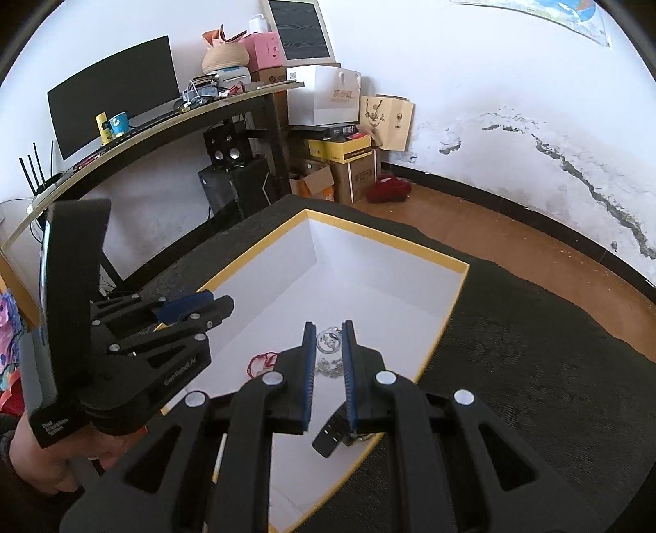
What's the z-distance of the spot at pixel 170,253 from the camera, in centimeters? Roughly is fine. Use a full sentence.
The spot at pixel 170,253 lies at roughly 123cm from the camera.
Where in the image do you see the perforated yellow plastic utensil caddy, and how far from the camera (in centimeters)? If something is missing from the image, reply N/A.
N/A
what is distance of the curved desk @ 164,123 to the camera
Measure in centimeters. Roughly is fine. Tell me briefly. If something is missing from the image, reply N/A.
The scene depth at the curved desk @ 164,123 is 51cm.
